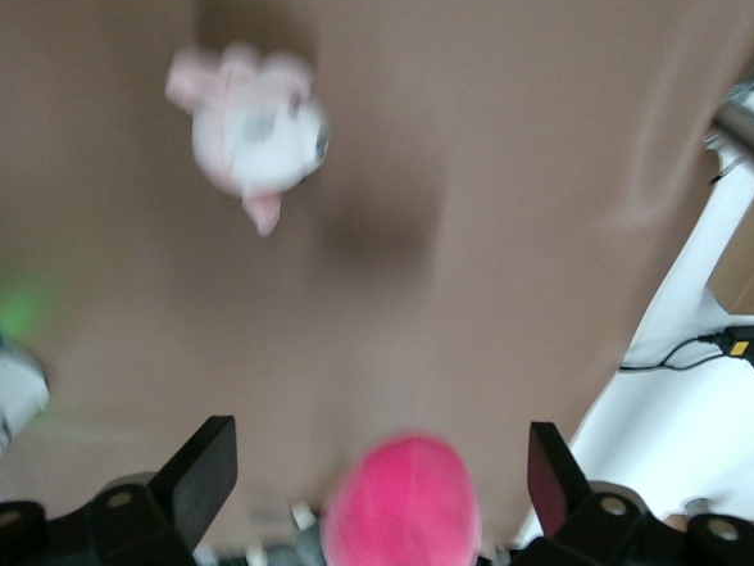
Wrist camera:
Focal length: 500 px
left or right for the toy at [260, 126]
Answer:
Left.
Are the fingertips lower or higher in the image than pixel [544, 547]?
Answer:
Higher.
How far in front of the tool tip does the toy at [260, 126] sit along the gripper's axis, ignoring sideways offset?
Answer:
25.4 cm.
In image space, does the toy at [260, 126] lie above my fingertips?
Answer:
Yes.
